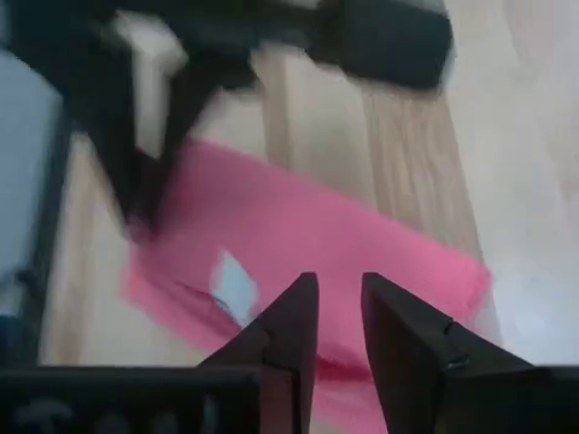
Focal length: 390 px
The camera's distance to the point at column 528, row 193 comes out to 0.191 meters.
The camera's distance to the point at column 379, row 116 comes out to 0.222 meters.
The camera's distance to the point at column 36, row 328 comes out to 0.217 meters.
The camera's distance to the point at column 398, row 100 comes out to 0.223 meters.
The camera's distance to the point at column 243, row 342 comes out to 0.065 meters.
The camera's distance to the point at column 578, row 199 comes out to 0.185 meters.
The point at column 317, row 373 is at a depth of 0.180 meters.
